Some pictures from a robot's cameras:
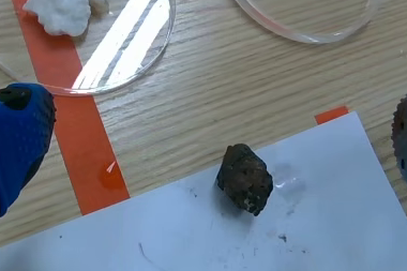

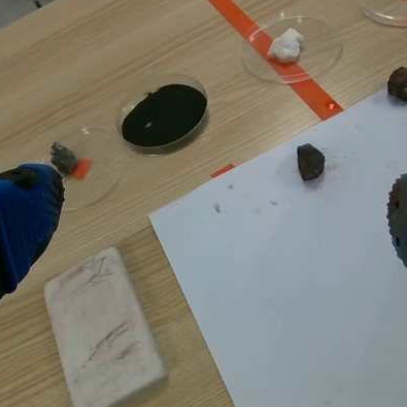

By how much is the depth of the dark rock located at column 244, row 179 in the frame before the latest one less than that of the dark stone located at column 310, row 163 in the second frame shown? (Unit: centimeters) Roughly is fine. 13 cm
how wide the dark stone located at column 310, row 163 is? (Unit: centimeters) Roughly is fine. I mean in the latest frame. 2 cm
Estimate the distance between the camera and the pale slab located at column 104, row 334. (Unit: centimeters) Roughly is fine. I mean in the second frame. 27 cm
